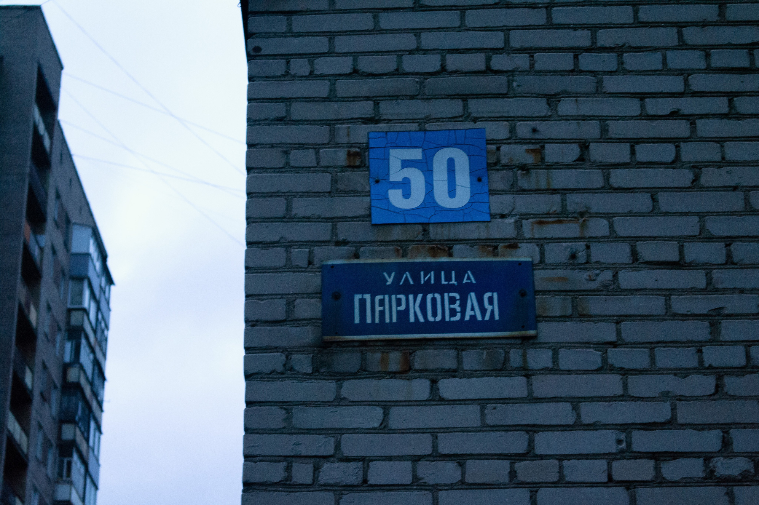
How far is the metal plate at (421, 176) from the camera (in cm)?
472.1
